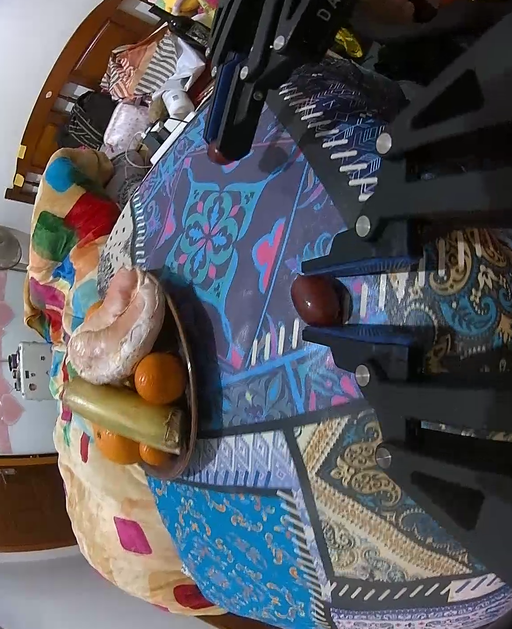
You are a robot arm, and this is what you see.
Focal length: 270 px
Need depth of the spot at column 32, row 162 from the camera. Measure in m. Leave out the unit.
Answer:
0.922
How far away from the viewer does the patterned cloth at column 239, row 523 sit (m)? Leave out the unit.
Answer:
0.166
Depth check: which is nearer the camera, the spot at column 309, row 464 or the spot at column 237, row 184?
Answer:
spot at column 309, row 464
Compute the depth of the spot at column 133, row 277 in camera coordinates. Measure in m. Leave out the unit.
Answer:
0.203
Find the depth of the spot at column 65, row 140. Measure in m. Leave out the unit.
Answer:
0.832
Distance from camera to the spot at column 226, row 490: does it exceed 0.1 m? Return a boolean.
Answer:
true
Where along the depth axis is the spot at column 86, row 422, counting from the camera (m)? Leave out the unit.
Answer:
0.394
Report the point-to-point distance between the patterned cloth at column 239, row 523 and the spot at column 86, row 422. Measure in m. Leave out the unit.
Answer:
0.368
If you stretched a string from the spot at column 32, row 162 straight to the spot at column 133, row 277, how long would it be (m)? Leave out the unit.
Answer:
1.522
